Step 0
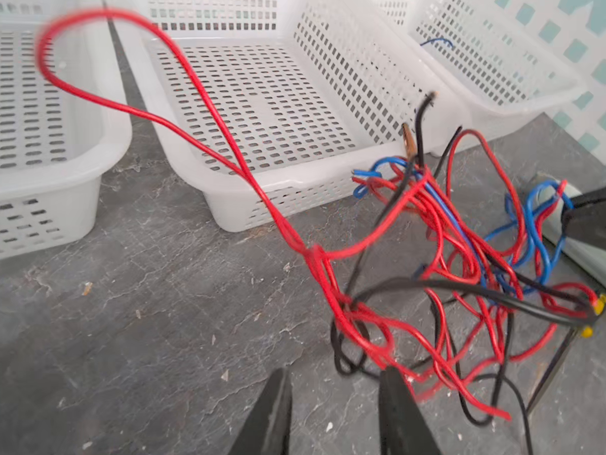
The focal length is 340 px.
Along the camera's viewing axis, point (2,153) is twenty-nine centimetres out.
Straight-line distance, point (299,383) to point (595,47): sixty-nine centimetres.
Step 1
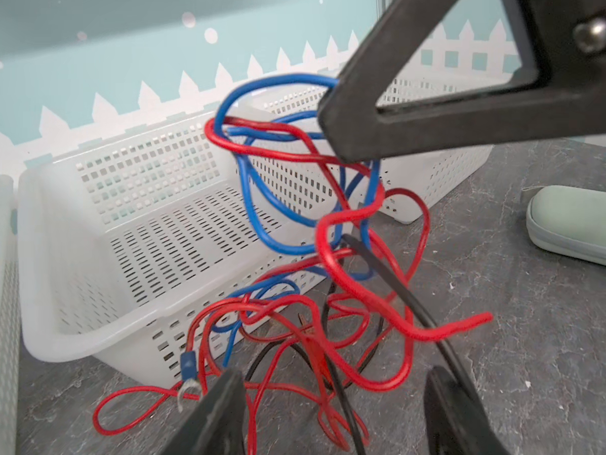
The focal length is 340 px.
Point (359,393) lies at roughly twenty-five centimetres from the camera.
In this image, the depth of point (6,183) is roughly forty centimetres.
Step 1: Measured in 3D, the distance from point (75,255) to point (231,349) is eighteen centimetres.
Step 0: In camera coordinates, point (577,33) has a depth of fifty-three centimetres.
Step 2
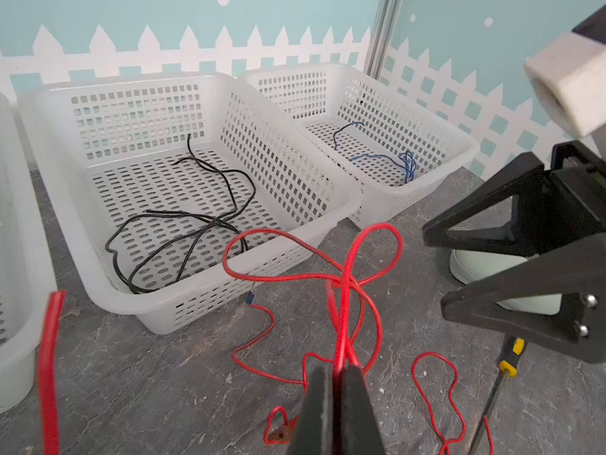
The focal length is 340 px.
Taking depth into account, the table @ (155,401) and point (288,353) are twelve centimetres apart.
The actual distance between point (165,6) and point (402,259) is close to forty-eight centimetres.
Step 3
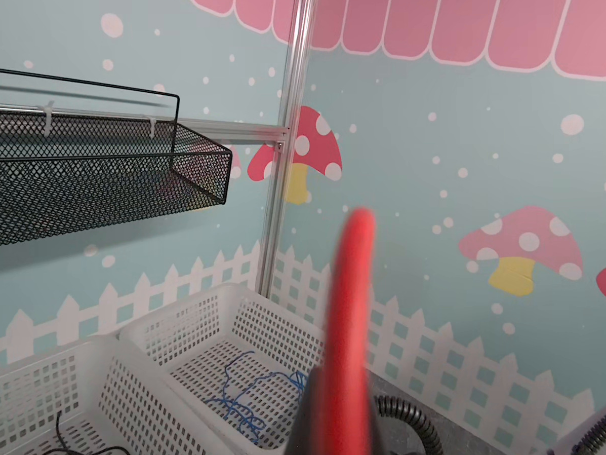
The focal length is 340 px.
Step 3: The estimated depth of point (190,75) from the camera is sixty-two centimetres.
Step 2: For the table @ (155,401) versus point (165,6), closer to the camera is the table @ (155,401).
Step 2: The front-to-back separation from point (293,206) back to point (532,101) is eleven centimetres.
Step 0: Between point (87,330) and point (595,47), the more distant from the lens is point (595,47).
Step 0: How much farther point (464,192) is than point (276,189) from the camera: nineteen centimetres.
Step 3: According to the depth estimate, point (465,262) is sixty-five centimetres from the camera.
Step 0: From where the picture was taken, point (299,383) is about twenty-five centimetres away.
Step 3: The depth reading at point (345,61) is seventy-three centimetres.
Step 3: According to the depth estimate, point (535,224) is fifty-seven centimetres from the camera.
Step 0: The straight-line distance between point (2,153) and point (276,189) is twenty-four centimetres.
